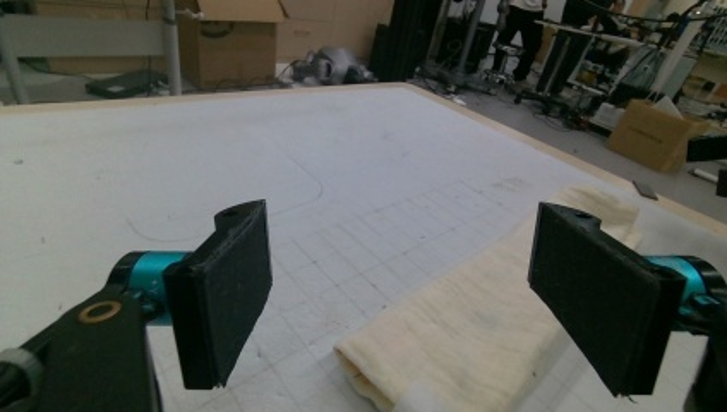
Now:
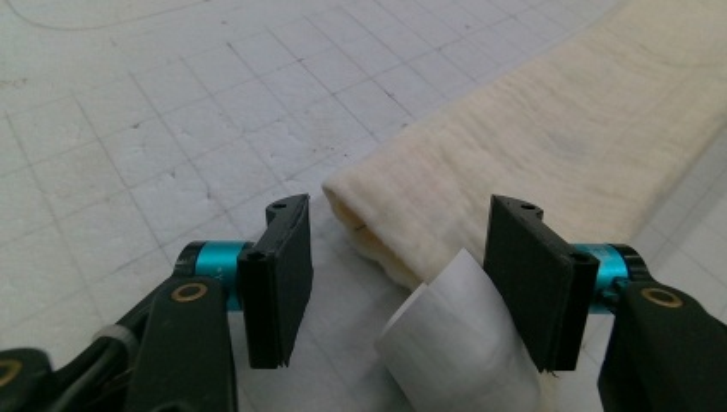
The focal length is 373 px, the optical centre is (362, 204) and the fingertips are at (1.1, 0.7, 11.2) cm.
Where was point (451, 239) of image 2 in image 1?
[413, 376]
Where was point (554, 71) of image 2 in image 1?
[476, 271]
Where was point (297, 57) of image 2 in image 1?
[313, 259]
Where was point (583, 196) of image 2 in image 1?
[496, 351]
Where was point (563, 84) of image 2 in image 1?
[482, 280]
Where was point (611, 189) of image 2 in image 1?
[512, 346]
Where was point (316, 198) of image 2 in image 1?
[329, 356]
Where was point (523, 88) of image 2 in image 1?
[457, 282]
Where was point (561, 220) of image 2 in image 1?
[484, 366]
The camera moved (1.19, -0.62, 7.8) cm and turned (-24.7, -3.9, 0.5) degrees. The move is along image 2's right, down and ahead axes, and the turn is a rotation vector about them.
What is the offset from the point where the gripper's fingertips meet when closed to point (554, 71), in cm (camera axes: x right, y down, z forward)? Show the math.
In image 1: (476, 271)
Lens distortion: small
Corrected for the turn = (476, 271) rotated by (24.7, 3.9, -0.5) degrees = (507, 106)
Disparity in x = 507 - 554 = -47 px
Pixels from centre = 507 - 362 = 145 px
Depth = (focal length × move right - pixels from centre × move ahead) / disparity = (373 × 1.19 - 145 × 7.8) / (-47) = (443.87 - 1131) / (-47) = -687.13 / (-47) = 14.6 cm
Right of the camera = (x - centre x) × depth / focal length = (554 - 362) × 14.6 / 373 = 7.5 cm
Down from the camera = (y - centre y) × depth / focal length = (71 - 204) × 14.6 / 373 = -5.2 cm
From the fingertips = (right, down, depth) - fingertips = (7.5, -5.2, 14.6) - (1.1, 0.7, 11.2) = (6.4, -5.9, 3.4) cm
Between the fingers? no
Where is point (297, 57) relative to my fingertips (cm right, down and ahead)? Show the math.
In image 1: (313, 259)
Lens distortion: small
Corrected for the turn = (313, 259) rotated by (24.7, 3.9, -0.5) degrees = (338, 95)
Disparity in x = 338 - 297 = 41 px
Pixels from centre = 338 - 362 = -24 px
Depth = (focal length × move right - pixels from centre × move ahead) / disparity = (373 × 1.19 - (-24) × 7.8) / 41 = (443.87 - (-187.2)) / 41 = 631.07 / 41 = 15.4 cm
Right of the camera = (x - centre x) × depth / focal length = (297 - 362) × 15.4 / 373 = -2.7 cm
Down from the camera = (y - centre y) × depth / focal length = (57 - 204) × 15.4 / 373 = -6.1 cm
From the fingertips = (right, down, depth) - fingertips = (-2.7, -6.1, 15.4) - (1.1, 0.7, 11.2) = (-3.8, -6.8, 4.2) cm
Between the fingers? no
